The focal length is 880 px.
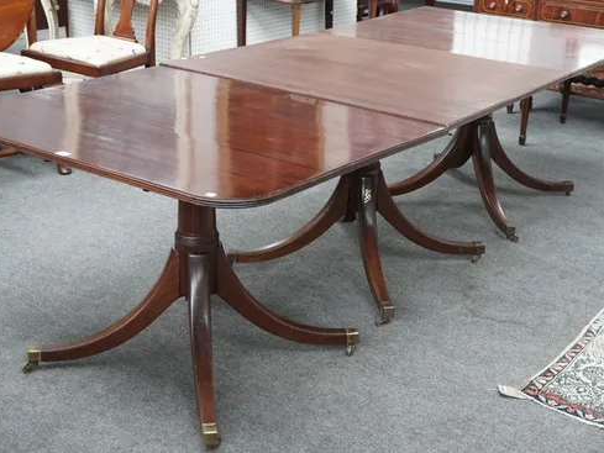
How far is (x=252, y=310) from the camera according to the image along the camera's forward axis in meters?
2.34

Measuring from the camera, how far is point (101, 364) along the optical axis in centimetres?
236

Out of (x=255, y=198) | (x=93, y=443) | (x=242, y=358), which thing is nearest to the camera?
(x=255, y=198)

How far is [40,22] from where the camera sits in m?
6.69

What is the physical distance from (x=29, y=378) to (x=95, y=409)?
24 centimetres

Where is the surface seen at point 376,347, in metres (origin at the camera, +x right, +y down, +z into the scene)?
(0.21, 0.34, 2.48)

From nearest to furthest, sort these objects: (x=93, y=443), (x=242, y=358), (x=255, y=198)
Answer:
(x=255, y=198)
(x=93, y=443)
(x=242, y=358)

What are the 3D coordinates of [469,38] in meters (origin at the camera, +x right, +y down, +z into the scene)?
(0.61, -0.68, 3.18)

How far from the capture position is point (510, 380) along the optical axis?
2335 mm

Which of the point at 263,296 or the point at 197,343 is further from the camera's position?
the point at 263,296

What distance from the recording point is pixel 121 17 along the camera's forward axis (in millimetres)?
4154

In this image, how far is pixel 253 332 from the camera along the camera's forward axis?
2543 millimetres

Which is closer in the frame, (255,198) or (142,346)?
(255,198)

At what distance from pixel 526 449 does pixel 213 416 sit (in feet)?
2.44

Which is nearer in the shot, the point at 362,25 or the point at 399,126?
the point at 399,126

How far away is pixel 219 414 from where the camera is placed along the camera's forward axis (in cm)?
217

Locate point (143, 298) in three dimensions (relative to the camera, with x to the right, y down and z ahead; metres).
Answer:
(-0.45, 0.21, 2.51)

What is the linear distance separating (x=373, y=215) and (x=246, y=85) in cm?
60

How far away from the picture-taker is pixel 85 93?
2.29 meters

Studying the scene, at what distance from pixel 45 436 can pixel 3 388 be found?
0.85ft

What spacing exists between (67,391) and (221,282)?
480mm

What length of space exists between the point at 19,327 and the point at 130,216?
2.85ft

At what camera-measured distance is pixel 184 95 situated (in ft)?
7.73
